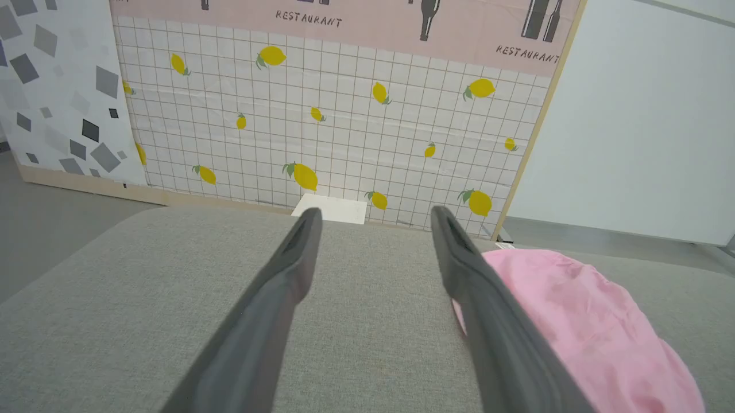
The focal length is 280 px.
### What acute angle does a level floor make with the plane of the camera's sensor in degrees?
roughly 62°

